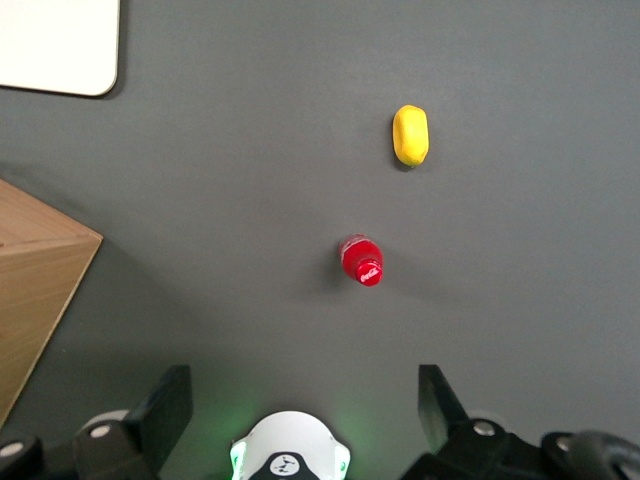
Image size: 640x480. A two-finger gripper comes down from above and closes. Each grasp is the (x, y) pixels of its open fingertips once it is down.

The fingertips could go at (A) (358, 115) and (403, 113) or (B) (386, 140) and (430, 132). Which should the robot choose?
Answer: B

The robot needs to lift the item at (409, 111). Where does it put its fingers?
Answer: [[386, 139], [430, 134]]

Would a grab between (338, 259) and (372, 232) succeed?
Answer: No

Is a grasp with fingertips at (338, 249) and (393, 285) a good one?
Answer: Yes

